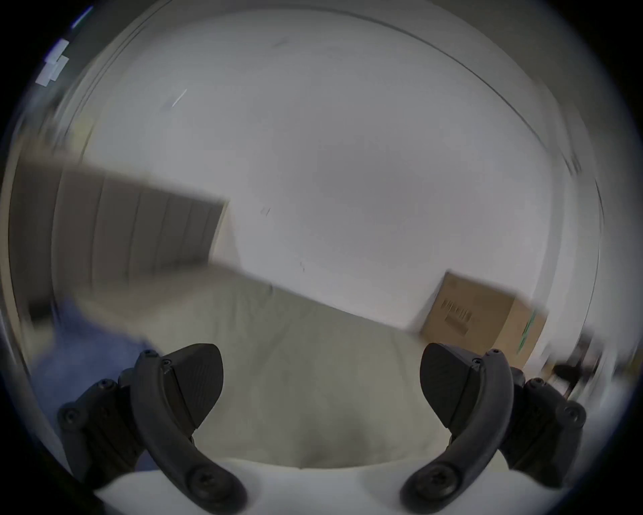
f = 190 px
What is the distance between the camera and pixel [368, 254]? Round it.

Pixel [368, 254] is at a depth of 1.12 m.

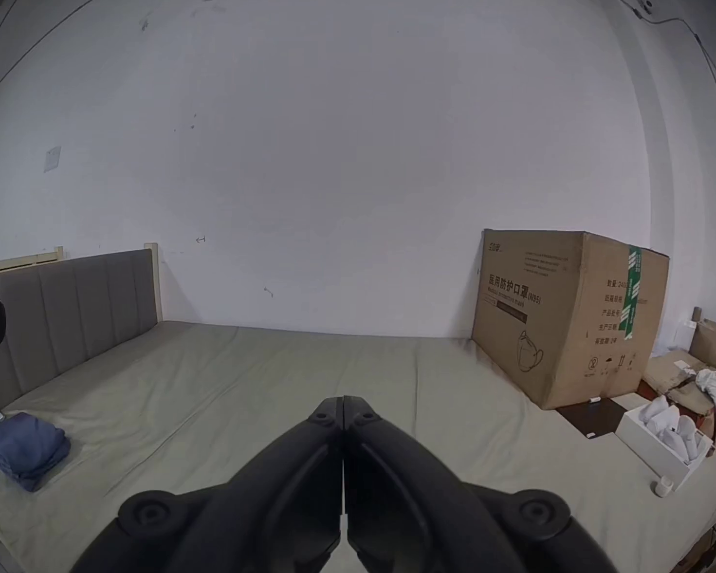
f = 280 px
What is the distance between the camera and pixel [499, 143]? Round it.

Pixel [499, 143] is at a depth of 1.04 m.

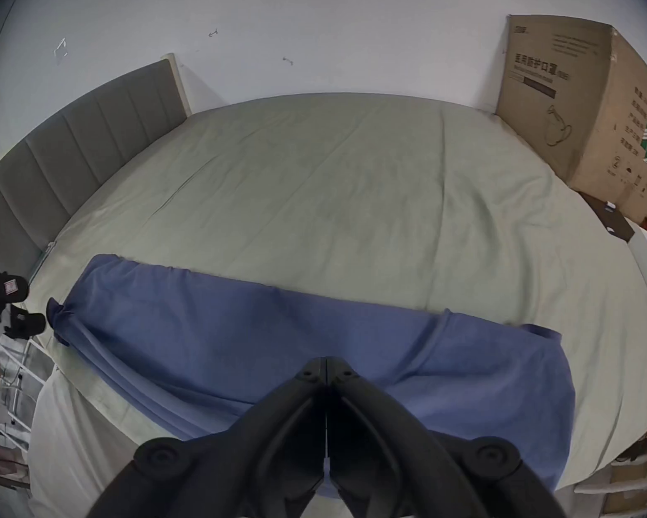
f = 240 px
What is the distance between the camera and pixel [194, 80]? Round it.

Pixel [194, 80] is at a depth of 0.85 m.

